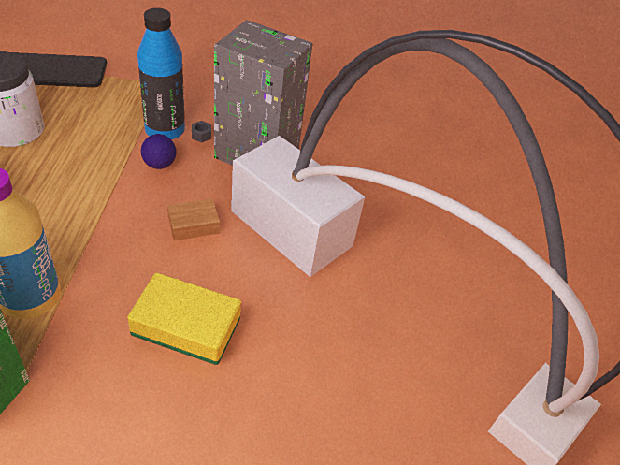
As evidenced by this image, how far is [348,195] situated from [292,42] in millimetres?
185

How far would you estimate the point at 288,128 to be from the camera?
73.5 centimetres

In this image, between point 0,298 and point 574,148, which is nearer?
point 0,298

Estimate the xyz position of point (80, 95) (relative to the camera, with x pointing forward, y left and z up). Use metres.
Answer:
(0.842, 0.315, 0.188)

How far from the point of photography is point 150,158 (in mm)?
733

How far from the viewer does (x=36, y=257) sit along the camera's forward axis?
21.59 inches

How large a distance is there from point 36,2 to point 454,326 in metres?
0.838

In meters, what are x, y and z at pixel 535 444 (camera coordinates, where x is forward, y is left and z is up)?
(0.534, -0.188, -0.178)

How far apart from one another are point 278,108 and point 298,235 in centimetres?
14.7

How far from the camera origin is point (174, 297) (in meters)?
0.595

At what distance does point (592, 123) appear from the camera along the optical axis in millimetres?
930

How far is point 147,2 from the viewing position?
103.7 centimetres

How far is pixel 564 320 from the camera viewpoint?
1.787 feet

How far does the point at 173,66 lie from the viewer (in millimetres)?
728

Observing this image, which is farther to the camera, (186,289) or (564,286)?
(186,289)

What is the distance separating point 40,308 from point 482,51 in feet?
2.605
